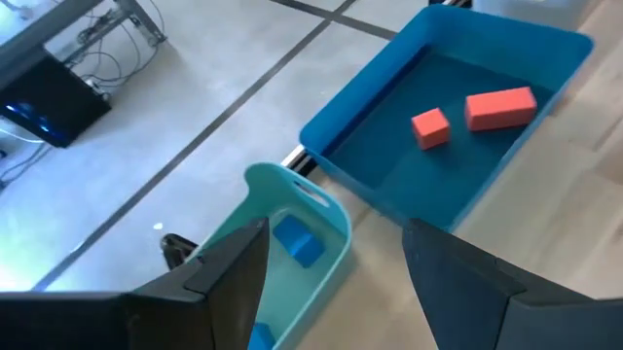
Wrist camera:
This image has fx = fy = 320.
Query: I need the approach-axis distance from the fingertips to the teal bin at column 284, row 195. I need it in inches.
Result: around 9.4 in
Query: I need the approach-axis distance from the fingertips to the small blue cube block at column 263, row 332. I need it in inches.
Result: around 5.4 in
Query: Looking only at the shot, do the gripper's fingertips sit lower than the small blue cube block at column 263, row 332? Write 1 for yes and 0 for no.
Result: 0
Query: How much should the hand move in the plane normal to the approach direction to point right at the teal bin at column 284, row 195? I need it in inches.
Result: left 1.7 in; down 3.5 in
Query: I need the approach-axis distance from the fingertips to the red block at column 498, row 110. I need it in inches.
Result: around 9.3 in
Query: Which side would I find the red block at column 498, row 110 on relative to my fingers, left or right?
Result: right
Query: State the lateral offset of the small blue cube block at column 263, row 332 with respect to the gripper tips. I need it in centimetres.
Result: left 5.9 cm
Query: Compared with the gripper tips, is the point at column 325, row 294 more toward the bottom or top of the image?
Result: bottom
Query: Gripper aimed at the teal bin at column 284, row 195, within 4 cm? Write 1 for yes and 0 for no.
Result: 0
